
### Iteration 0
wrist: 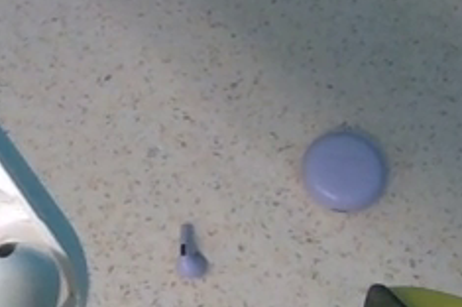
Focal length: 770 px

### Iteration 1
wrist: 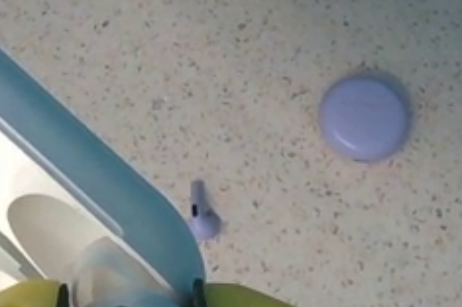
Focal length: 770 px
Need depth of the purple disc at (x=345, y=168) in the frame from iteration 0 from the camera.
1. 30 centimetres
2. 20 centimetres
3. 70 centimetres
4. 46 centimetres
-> 4
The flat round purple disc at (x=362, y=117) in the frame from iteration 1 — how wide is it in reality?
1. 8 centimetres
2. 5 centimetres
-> 2
